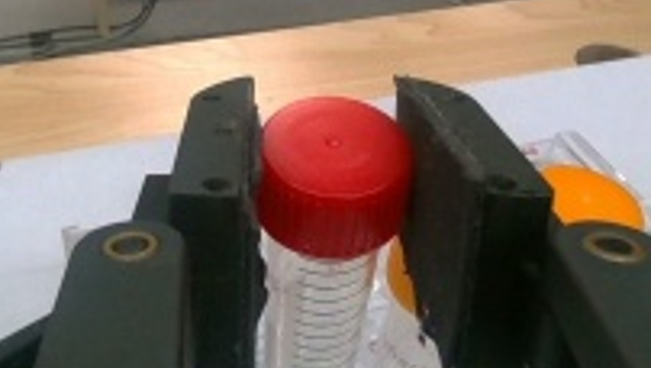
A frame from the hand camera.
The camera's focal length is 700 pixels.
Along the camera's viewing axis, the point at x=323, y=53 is 41cm out.
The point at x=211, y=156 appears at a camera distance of 9cm.
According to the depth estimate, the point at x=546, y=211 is 8cm from the camera.
